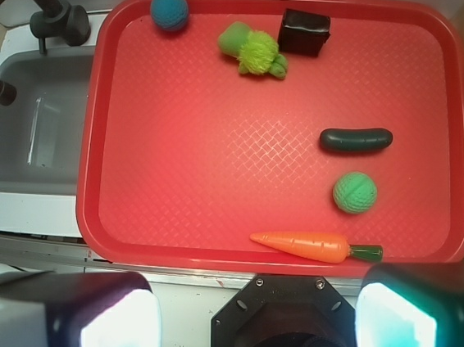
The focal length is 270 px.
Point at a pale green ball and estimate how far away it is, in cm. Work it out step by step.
Pixel: (356, 193)
Edges: (333, 193), (377, 193)
Apparent span = 377 - 333 = 44 px
Actual span: about 4.1 cm
Distance from the camera = focal length * actual span / apparent span = 270 * 4.1 / 44 = 25.2 cm
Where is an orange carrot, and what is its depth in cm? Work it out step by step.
Pixel: (304, 245)
Edges: (262, 244), (382, 251)
Apparent span = sqrt((382 - 262)^2 + (251 - 244)^2) = 120 px
Actual span: about 12.1 cm
Distance from the camera = focal length * actual span / apparent span = 270 * 12.1 / 120 = 27.2 cm
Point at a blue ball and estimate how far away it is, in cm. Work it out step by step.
Pixel: (169, 9)
Edges: (150, 11), (188, 11)
Apparent span = 188 - 150 = 38 px
Actual span: about 4.2 cm
Distance from the camera = focal length * actual span / apparent span = 270 * 4.2 / 38 = 29.8 cm
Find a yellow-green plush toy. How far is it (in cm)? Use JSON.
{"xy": [252, 49], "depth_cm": 27.4}
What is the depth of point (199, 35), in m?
0.312
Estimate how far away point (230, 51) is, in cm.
28.6
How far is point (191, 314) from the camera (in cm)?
28.3
